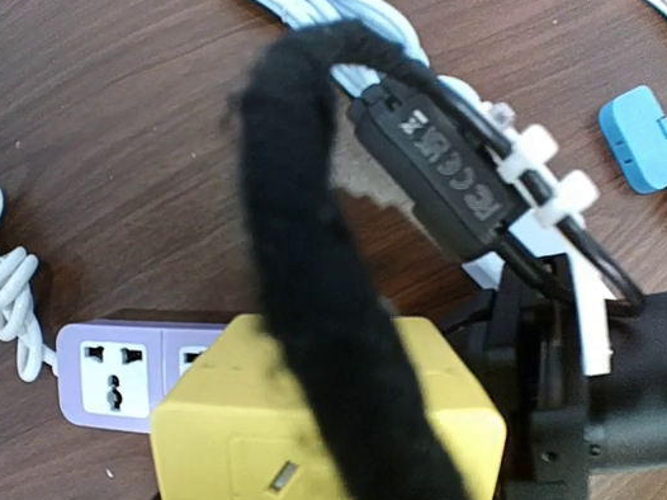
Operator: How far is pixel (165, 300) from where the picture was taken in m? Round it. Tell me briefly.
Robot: Somewhere near 0.20 metres.
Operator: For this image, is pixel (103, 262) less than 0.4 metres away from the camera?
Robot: Yep
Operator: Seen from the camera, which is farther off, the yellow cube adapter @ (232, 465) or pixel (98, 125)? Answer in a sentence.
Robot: My answer is pixel (98, 125).
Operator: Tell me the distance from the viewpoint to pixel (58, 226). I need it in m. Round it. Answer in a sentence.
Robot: I'd estimate 0.20 metres.
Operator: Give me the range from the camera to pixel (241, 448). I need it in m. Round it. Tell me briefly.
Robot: 0.06 metres, roughly.
